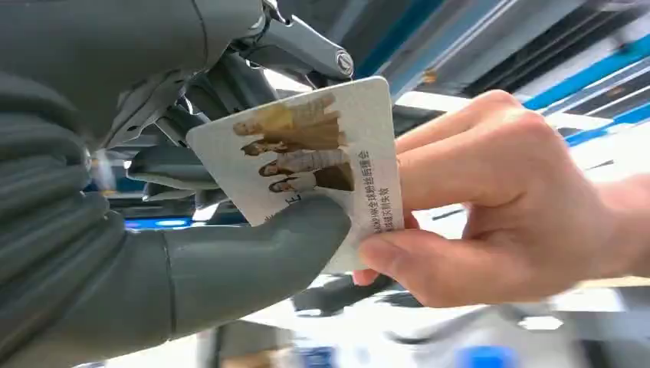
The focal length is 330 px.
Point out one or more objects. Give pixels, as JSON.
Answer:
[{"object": "card", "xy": [306, 164]}]

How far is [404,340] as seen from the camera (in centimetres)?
27.0

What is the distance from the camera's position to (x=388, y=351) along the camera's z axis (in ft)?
0.879
